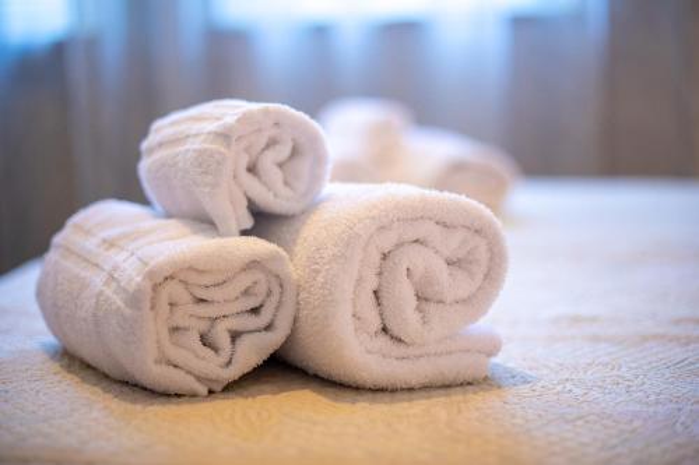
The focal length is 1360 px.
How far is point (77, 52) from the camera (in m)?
2.638
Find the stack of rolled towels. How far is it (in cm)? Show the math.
Pixel: (271, 264)
Edges: (49, 252), (502, 281)
Apparent size = √((502 − 49)² + (281 − 252)²) = 454 px
Actual size ≈ 35.7 cm
Distance from the camera = focal length × actual size ÷ apparent size = 1360 × 35.7 ÷ 454 = 106.9 cm
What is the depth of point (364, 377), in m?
1.046
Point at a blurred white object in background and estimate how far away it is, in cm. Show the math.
Pixel: (411, 151)
Edges: (319, 120), (512, 183)
Apparent size = √((512 − 319)² + (183 − 120)²) = 203 px
Actual size ≈ 29.7 cm
Distance from the camera = focal length × actual size ÷ apparent size = 1360 × 29.7 ÷ 203 = 199.0 cm
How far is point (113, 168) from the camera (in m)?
2.675
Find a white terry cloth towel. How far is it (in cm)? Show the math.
Pixel: (165, 298)
Edges: (42, 272), (291, 323)
Apparent size = √((291 − 42)² + (323 − 272)²) = 254 px
Actual size ≈ 19.7 cm
Distance from the camera = focal length × actual size ÷ apparent size = 1360 × 19.7 ÷ 254 = 105.5 cm
